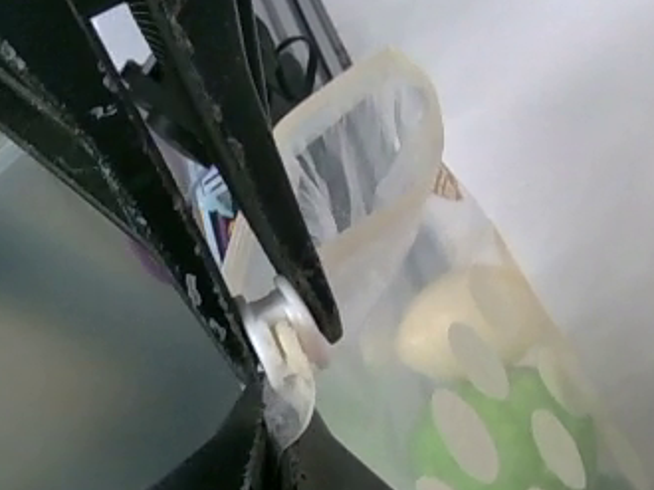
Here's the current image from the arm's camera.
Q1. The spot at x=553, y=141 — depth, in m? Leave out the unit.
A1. 0.46

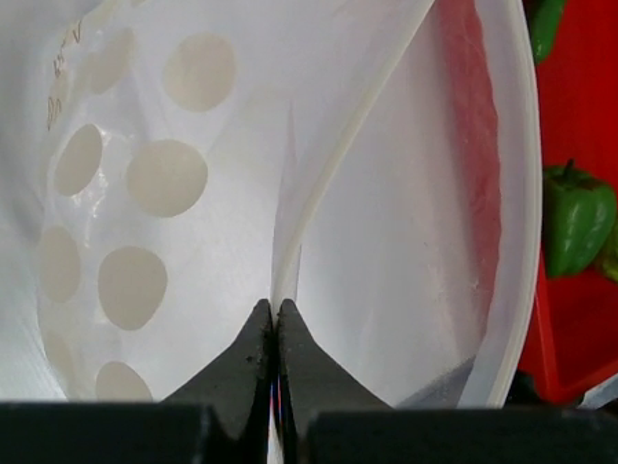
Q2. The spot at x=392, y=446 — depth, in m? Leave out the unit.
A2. 0.03

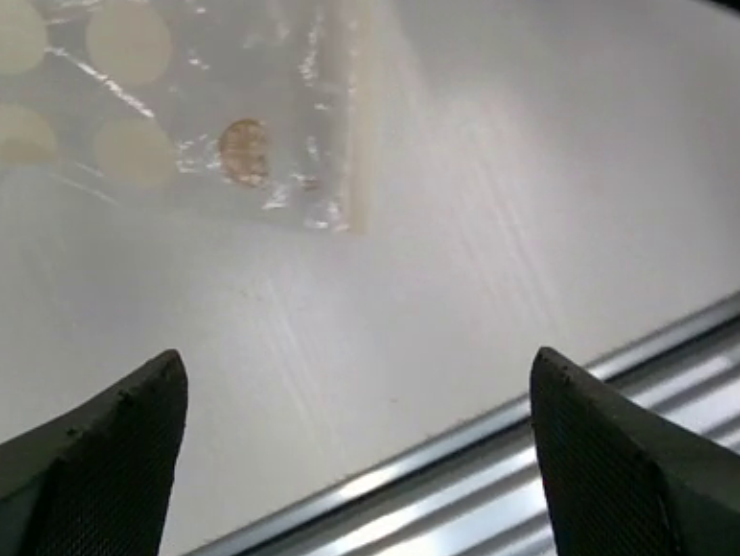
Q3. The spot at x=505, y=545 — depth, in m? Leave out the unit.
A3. 0.41

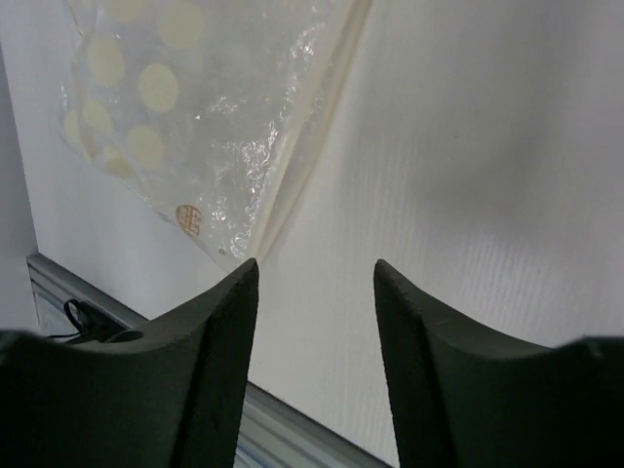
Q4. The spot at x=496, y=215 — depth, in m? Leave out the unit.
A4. 0.20

